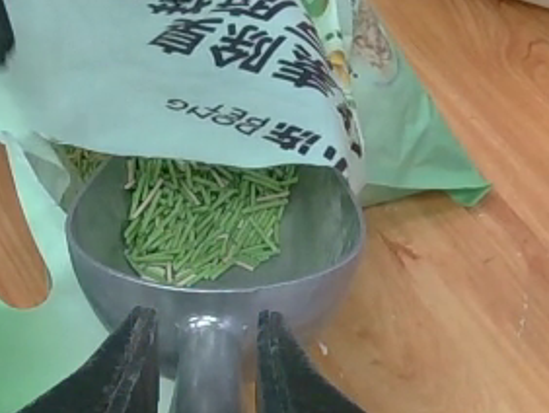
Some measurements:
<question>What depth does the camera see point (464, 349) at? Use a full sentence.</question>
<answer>Measured from the camera, point (464, 349) is 0.376 meters away.</answer>
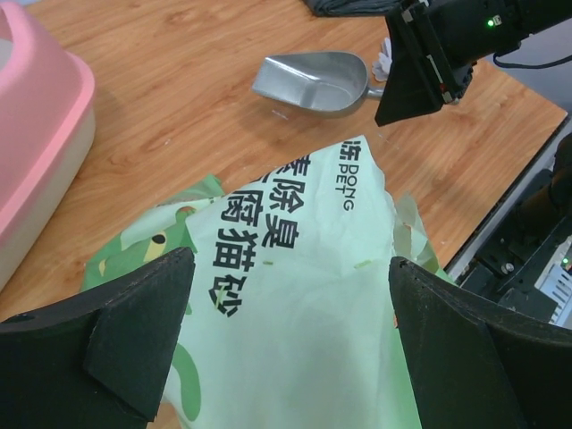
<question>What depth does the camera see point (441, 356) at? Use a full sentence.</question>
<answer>Measured from the camera, point (441, 356) is 0.096 meters away.</answer>
